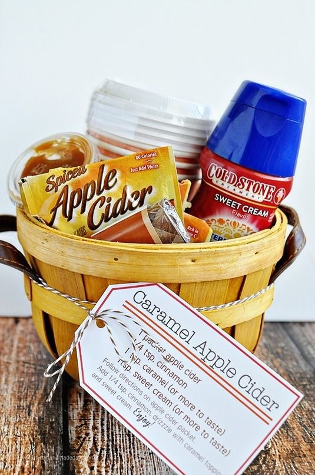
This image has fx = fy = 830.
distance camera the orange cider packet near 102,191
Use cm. The camera is 59.6 centimetres from the orange cider packet near 102,191.
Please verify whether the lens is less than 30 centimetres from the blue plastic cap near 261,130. no
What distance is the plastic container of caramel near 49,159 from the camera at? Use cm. The plastic container of caramel near 49,159 sits about 65.3 centimetres away.
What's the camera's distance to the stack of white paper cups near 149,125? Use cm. Roughly 62.9 centimetres from the viewpoint.
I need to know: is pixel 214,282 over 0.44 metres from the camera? yes
